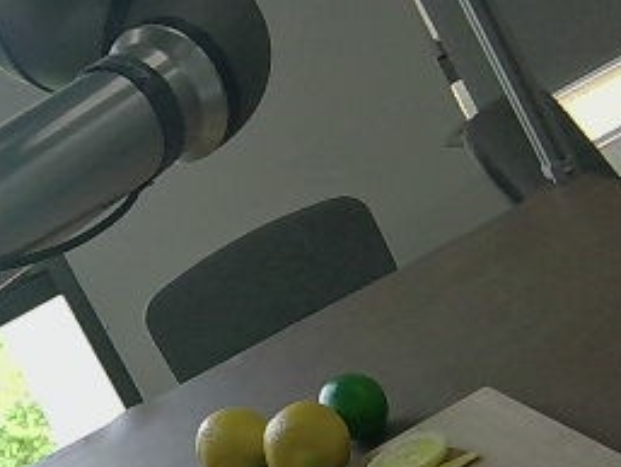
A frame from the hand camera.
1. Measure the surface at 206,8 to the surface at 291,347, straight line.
0.62 m
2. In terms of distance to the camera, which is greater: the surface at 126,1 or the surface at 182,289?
the surface at 182,289
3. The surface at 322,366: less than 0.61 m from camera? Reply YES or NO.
NO
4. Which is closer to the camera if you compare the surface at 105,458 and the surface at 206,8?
the surface at 206,8
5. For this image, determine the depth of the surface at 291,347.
1.28 m
